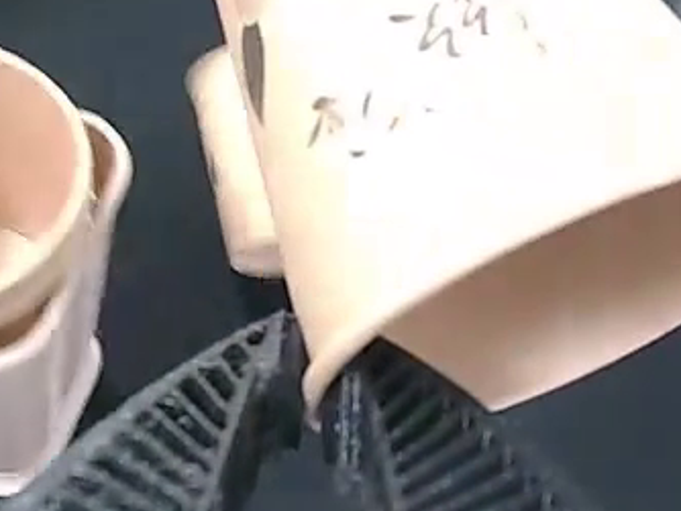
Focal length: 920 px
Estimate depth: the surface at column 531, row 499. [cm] 10 centimetres.
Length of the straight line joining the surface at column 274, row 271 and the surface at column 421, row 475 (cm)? 30 centimetres.
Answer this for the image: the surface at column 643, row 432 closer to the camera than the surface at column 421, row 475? No.
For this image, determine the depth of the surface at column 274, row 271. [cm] 40 centimetres.
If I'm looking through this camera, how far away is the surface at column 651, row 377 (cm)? 44 centimetres.
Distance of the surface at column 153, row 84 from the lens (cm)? 43 centimetres.
